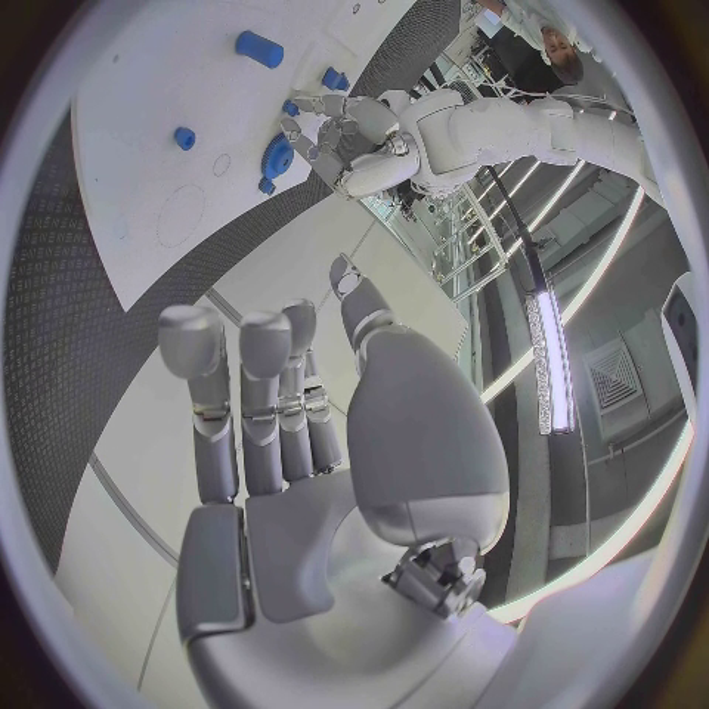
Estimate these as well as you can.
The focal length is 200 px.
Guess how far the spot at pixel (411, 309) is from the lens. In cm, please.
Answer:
117.4
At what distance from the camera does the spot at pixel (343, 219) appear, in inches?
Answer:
43.5
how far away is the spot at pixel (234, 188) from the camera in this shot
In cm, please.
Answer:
20.2
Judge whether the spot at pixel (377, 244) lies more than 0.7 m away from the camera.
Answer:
yep
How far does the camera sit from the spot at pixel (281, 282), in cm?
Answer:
107.5
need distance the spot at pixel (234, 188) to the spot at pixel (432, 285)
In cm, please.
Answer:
121.8
